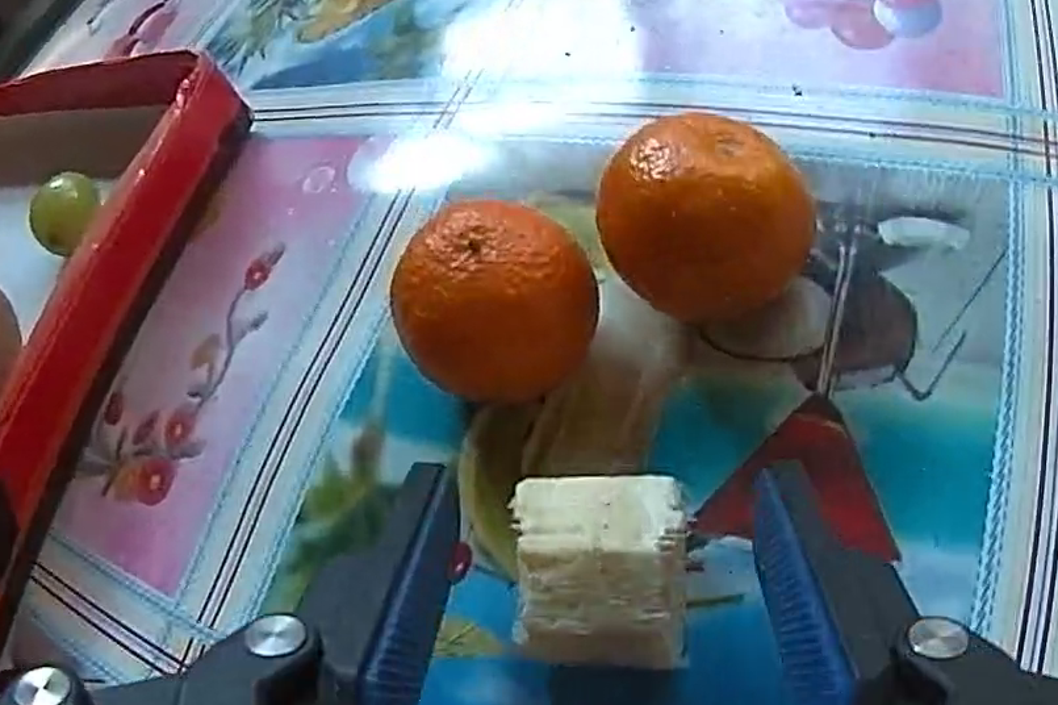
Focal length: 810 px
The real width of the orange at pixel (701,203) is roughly 0.036 m.
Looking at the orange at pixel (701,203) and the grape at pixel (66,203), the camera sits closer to the orange.
